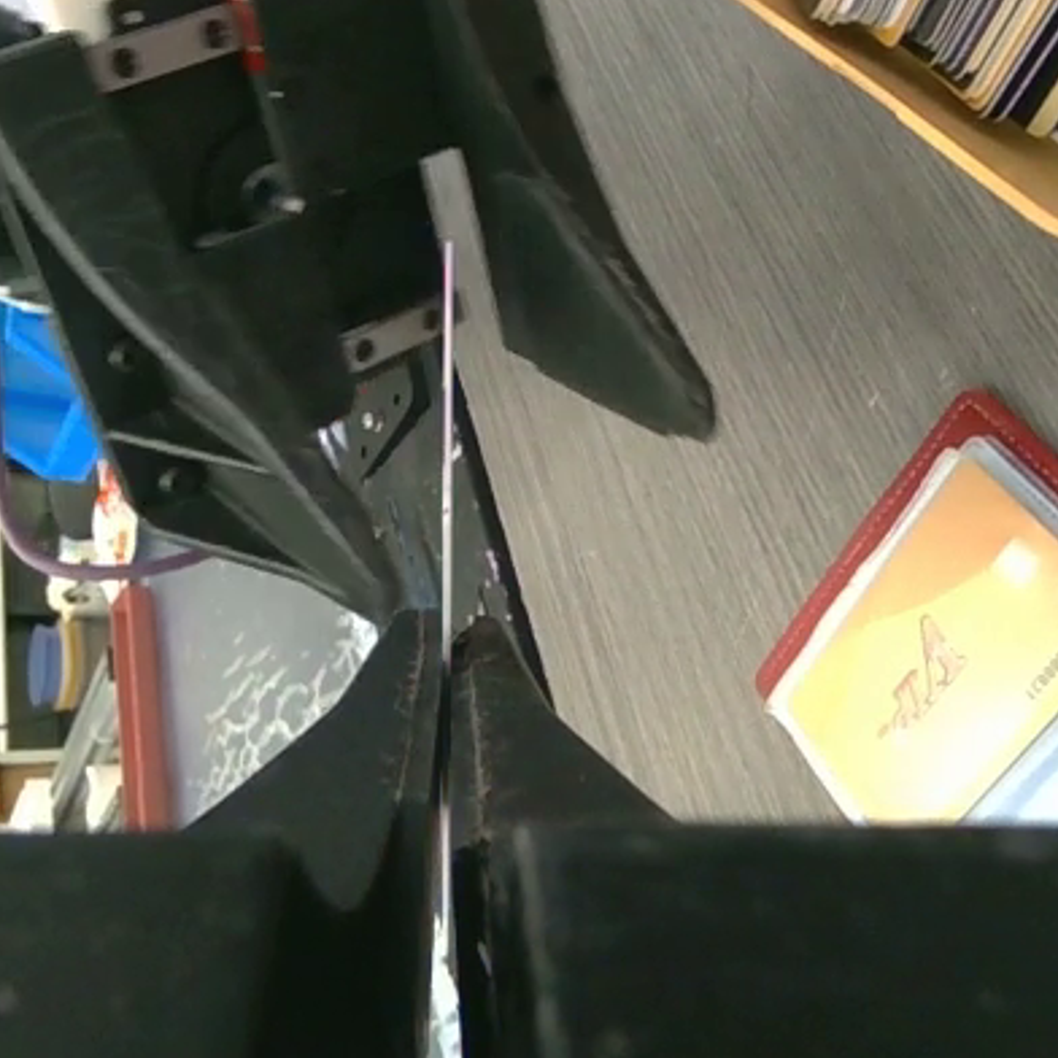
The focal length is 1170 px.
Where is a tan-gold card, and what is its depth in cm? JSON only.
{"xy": [954, 654], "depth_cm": 26.7}
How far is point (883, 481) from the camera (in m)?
0.299
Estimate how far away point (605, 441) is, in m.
0.406
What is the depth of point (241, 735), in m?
0.705
